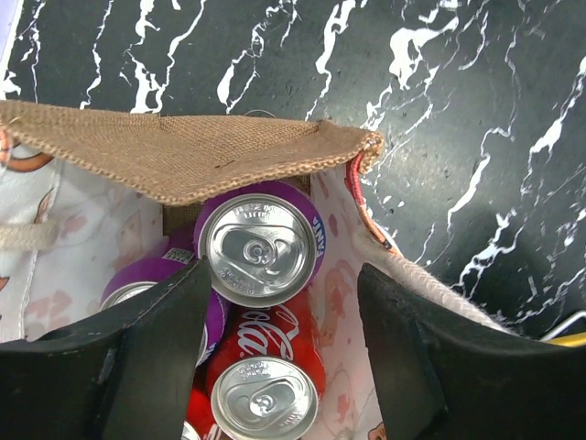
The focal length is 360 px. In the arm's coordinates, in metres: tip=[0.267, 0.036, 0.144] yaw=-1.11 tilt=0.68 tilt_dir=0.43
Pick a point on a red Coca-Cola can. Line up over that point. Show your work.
Red Coca-Cola can: pixel (281, 330)
Where the gripper would land: (282, 257)
Gap right in the image ≈ -0.001 m
Gap up in the image ≈ -0.044 m
Image right, in the arm's axes = (cos(yaw), sin(yaw)) = (cos(-1.11), sin(-1.11)) = (0.445, -0.896)
Image up, in the arm's axes = (-sin(yaw), cos(yaw)) = (0.896, 0.445)
Move = gap right × image right + gap up × image up = -0.001 × (0.445, -0.896) + (-0.044) × (0.896, 0.445) = (-0.040, -0.019) m
Goal = tip + move = (0.267, 0.036) + (-0.040, -0.019) = (0.227, 0.017) m
Length of the move = √((-0.040)² + (-0.019)²) = 0.044 m
Lined up before moving (within 0.02 m)? 0.044 ≥ 0.02, so no
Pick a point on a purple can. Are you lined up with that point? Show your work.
Purple can: pixel (259, 233)
Where the gripper would land: (282, 257)
Gap right in the image ≈ -0.010 m
Gap up in the image ≈ 0.012 m
Image right, in the arm's axes = (cos(yaw), sin(yaw)) = (cos(-1.11), sin(-1.11)) = (0.445, -0.896)
Image up, in the arm's axes = (-sin(yaw), cos(yaw)) = (0.896, 0.445)
Move = gap right × image right + gap up × image up = -0.010 × (0.445, -0.896) + 0.012 × (0.896, 0.445) = (0.006, 0.014) m
Goal = tip + move = (0.267, 0.036) + (0.006, 0.014) = (0.273, 0.050) m
Length of the move = √(0.006² + 0.014²) = 0.015 m
Lined up (within 0.02 m)? 0.015 < 0.02, so yes
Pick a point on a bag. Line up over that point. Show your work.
Bag: pixel (179, 160)
Where the gripper would land: (282, 257)
Gap right in the image ≈ -0.049 m
Gap up in the image ≈ 0.043 m
Image right, in the arm's axes = (cos(yaw), sin(yaw)) = (cos(-1.11), sin(-1.11)) = (0.445, -0.896)
Image up, in the arm's axes = (-sin(yaw), cos(yaw)) = (0.896, 0.445)
Move = gap right × image right + gap up × image up = -0.049 × (0.445, -0.896) + 0.043 × (0.896, 0.445) = (0.017, 0.063) m
Goal = tip + move = (0.267, 0.036) + (0.017, 0.063) = (0.284, 0.099) m
Length of the move = √(0.017² + 0.063²) = 0.065 m
Lined up before moving (within 0.02 m)? 0.065 ≥ 0.02, so no
